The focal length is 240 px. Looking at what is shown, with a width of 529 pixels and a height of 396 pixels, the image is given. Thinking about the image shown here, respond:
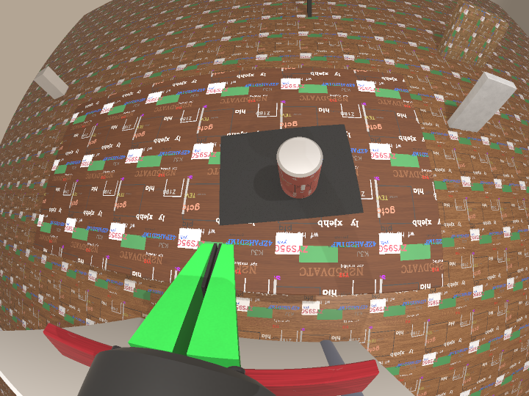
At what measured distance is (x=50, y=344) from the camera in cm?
42.1

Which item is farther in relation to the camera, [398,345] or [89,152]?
[398,345]

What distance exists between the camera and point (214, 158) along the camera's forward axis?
51.4 centimetres

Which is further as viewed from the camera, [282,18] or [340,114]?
[282,18]

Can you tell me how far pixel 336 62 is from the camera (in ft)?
4.91

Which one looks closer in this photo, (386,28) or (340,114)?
(340,114)

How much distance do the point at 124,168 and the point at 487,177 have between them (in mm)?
1915

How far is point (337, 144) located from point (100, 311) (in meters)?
1.56

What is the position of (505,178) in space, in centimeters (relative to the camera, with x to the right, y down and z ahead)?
(168.9, -13.6, 106.1)

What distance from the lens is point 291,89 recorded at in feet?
1.82

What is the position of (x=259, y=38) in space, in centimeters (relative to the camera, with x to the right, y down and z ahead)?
(-4.0, -132.8, 168.5)

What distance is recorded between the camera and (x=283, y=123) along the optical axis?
20.54 inches

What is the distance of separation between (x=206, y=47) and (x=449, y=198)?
2135mm

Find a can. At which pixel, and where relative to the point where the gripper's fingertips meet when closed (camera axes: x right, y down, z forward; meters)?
(299, 166), offset (0.078, -0.076, 0.236)

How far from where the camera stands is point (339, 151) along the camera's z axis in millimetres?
483

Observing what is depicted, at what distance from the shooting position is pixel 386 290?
0.38 m

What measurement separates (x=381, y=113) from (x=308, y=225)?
0.33 meters

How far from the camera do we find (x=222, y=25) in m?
1.83
